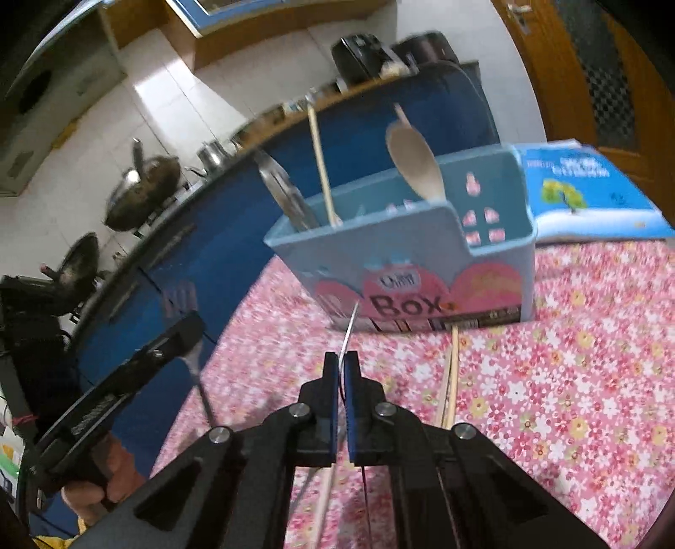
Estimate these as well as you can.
(1) Which object lies further away from the lens, pixel (502, 261) or pixel (176, 183)? Use a full sentence.
Solution: Of pixel (502, 261) and pixel (176, 183), the one with the larger depth is pixel (176, 183).
(2) Find the distance between the blue utensil box at (422, 262) and the wooden spoon at (416, 163). Use a full sentence.
Solution: Between the blue utensil box at (422, 262) and the wooden spoon at (416, 163), the distance is 6.6 centimeters.
(3) Distance from camera: which is greater, pixel (248, 369) or the wooden spoon at (416, 163)? Use a full sentence.
Solution: Depth comparison of pixel (248, 369) and the wooden spoon at (416, 163): the farther is pixel (248, 369).
(4) Work out how far pixel (291, 104) is from pixel (281, 335). Use a full sentence.
Solution: The segment joining pixel (291, 104) and pixel (281, 335) has a length of 108.1 centimeters.
(5) Could you estimate how far the blue utensil box at (422, 262) is from the camera? Use a full sentence.
Solution: The blue utensil box at (422, 262) sits 14.9 centimeters from the camera.
(6) What is the depth value of pixel (291, 104)? Use a full sentence.
Solution: From the look of it, pixel (291, 104) is 90.4 centimeters from the camera.
(7) Distance, pixel (279, 474) to pixel (502, 261)? Use a full sentence.
Solution: The actual distance between pixel (279, 474) and pixel (502, 261) is close to 14.8 centimeters.
(8) Figure out whether pixel (538, 297) or pixel (281, 335) is nearer the camera. Use a full sentence.
Solution: In this photo, of pixel (281, 335) and pixel (538, 297), the one closer to the camera is pixel (538, 297).
